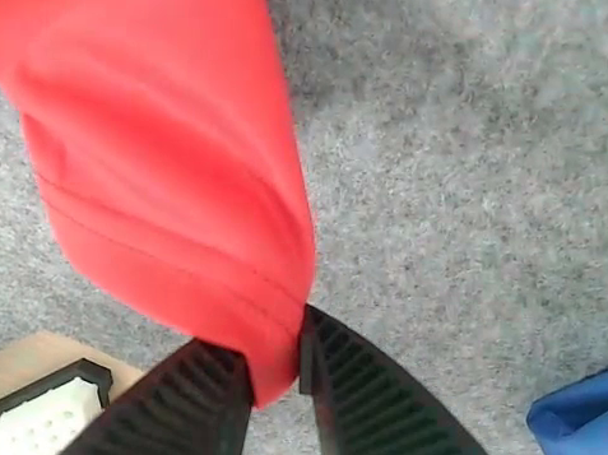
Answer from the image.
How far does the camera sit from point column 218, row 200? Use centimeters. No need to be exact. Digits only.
13

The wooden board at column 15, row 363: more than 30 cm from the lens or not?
no

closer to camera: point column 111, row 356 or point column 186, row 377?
point column 186, row 377

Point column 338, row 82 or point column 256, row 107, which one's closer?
point column 256, row 107

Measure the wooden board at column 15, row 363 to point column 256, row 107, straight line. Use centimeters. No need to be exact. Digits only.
20

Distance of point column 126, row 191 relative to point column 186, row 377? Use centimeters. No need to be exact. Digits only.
5

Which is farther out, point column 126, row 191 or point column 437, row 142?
point column 437, row 142

